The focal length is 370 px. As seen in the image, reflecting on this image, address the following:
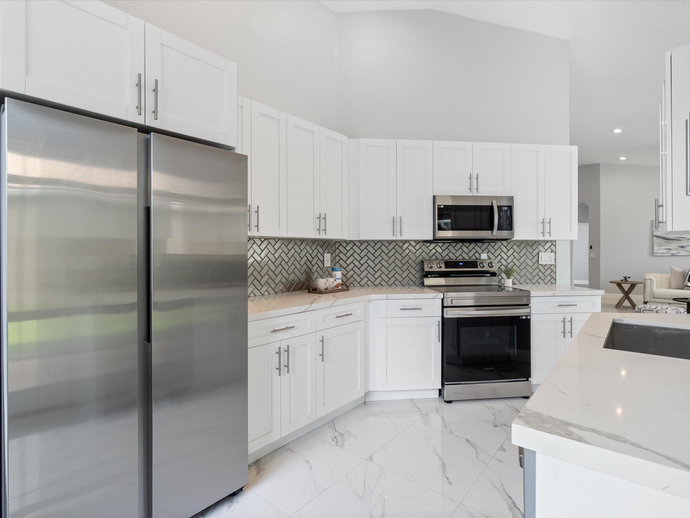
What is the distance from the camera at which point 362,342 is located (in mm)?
2921

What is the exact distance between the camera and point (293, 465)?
2.15m

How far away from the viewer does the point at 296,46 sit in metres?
3.24

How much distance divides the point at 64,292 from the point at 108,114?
2.27ft

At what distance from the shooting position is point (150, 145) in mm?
1526

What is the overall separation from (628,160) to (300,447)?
31.2 ft

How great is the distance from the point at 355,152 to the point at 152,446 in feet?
8.51

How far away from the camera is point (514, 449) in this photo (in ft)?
7.32

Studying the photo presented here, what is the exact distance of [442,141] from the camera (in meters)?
3.46

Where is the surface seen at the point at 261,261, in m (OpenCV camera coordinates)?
(-0.64, 0.02, 2.91)

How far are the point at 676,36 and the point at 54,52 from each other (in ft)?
16.3

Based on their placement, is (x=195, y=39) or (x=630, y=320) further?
(x=195, y=39)

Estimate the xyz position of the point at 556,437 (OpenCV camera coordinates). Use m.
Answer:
(0.38, 0.32, 0.65)

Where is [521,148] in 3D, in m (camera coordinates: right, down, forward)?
(1.66, -1.04, 3.41)

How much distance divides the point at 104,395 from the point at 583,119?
7080 millimetres

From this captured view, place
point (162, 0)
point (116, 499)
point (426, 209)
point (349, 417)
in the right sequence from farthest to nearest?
point (426, 209), point (349, 417), point (162, 0), point (116, 499)

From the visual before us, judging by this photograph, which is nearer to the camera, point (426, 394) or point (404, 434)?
point (404, 434)

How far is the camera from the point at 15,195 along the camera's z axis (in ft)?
4.02

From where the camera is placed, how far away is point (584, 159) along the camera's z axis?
8.17 metres

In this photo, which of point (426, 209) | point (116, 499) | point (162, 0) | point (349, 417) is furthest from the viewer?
point (426, 209)

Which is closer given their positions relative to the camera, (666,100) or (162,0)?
(666,100)

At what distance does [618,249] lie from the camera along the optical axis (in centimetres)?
834

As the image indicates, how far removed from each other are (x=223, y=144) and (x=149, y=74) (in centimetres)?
42
